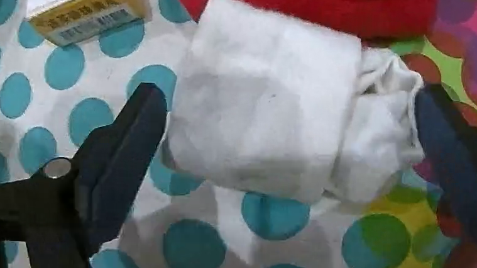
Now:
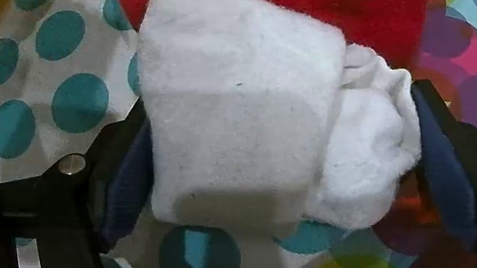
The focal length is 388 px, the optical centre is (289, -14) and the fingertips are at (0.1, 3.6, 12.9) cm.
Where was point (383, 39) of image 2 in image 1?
[402, 17]
